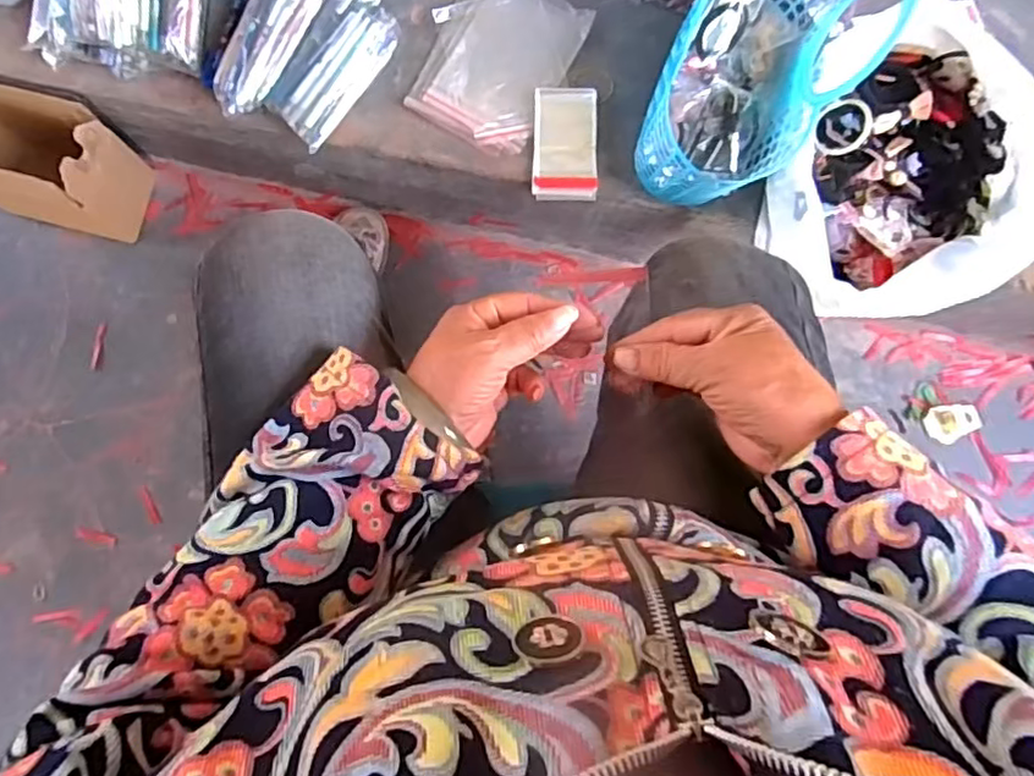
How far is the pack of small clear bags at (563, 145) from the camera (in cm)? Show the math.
Edge pixels: (564, 88), (563, 200)
True size ≈ 11.9 cm
Size in the image = √((564 − 563)² + (200 − 88)²) = 112 px
Focal length ≈ 680 px
Depth = focal length × true size ÷ size in the image = 680 × 11.9 ÷ 112 = 72.2 cm
